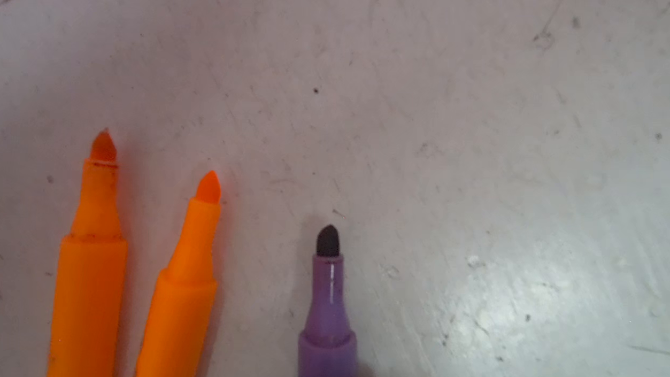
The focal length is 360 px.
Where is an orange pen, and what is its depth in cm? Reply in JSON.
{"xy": [186, 285], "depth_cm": 8.7}
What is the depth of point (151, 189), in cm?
9.9
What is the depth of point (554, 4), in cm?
9.1
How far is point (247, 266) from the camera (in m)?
0.099
